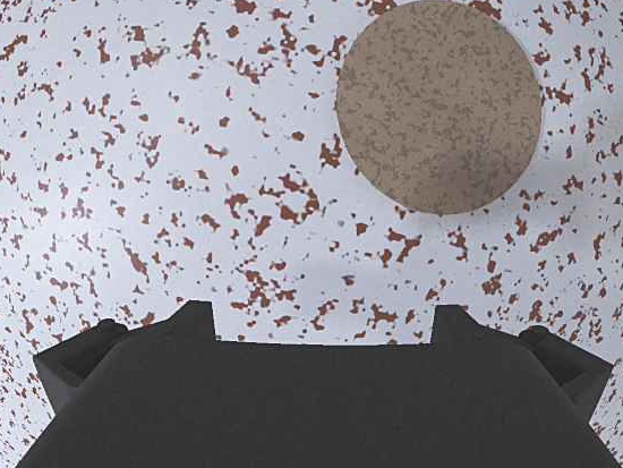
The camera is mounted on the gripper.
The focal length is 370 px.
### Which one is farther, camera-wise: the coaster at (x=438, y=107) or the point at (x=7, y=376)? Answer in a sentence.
Between the coaster at (x=438, y=107) and the point at (x=7, y=376), the one lying at greater depth is the point at (x=7, y=376).

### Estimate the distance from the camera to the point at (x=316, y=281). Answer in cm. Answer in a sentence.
The point at (x=316, y=281) lies at roughly 17.1 cm from the camera.

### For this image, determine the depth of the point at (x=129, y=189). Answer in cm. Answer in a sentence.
Seen from the camera, the point at (x=129, y=189) lies at a depth of 16.2 cm.

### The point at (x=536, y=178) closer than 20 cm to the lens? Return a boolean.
true

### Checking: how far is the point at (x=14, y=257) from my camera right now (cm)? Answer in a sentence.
The z-distance from the camera to the point at (x=14, y=257) is 17.3 cm.

